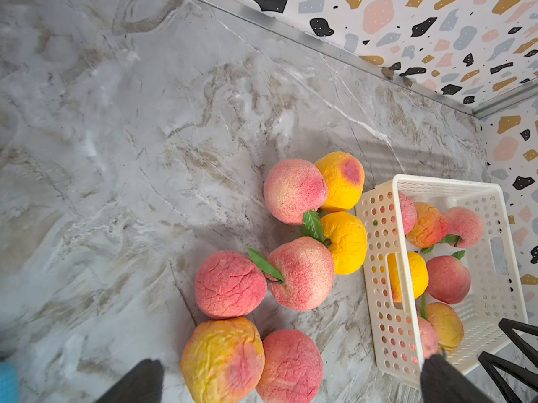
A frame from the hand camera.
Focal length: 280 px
Sweeping a ruler's edge bottom-to-top across the picture, which object does it meet first, the pink peach near (x=295, y=186) or the pink-red peach near (x=289, y=383)? the pink-red peach
If you spun the picture half a turn, which of the pink peach near (x=295, y=186) or the pink-red peach near (x=289, y=383) would sit higher in the frame? the pink-red peach
